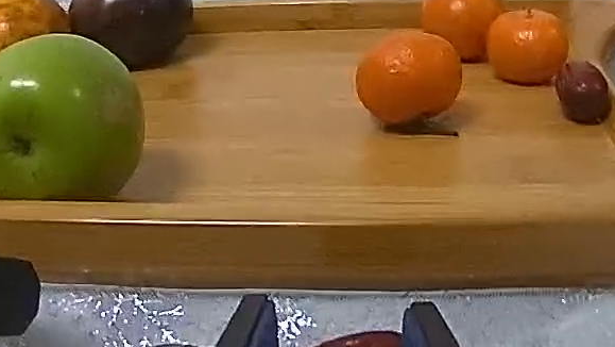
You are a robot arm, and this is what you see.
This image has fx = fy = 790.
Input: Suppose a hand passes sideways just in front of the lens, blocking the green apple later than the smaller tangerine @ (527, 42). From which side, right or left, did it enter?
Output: right
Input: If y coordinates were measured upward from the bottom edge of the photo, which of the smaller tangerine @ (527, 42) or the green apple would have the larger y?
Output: the smaller tangerine
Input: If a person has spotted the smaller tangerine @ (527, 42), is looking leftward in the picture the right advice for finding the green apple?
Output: yes
